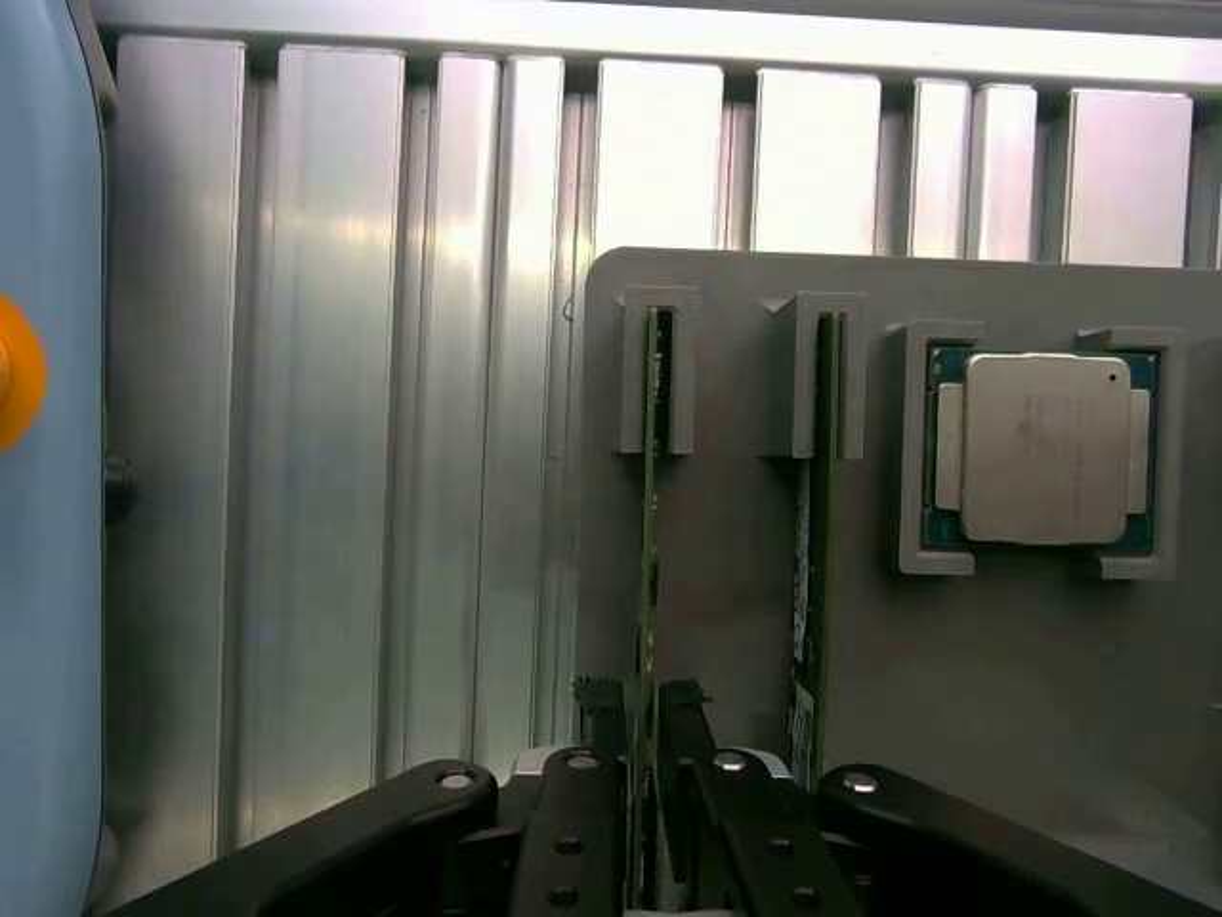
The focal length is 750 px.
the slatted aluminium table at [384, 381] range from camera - 187mm
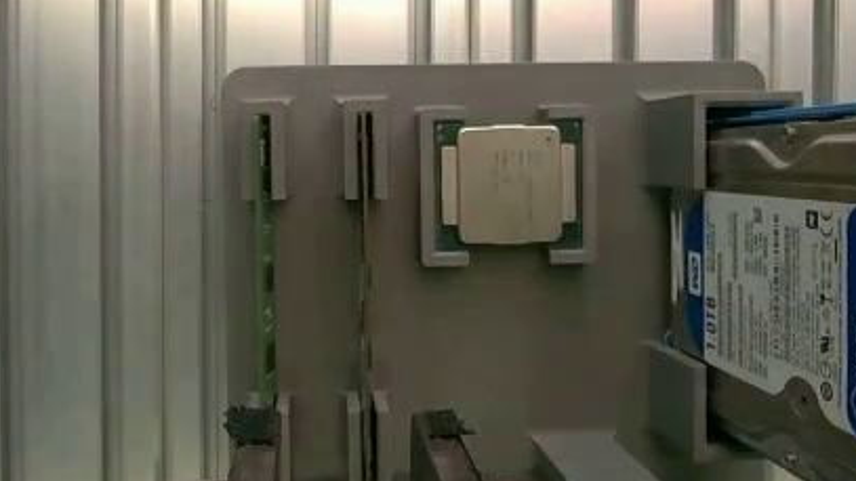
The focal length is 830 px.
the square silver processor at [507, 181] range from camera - 301mm
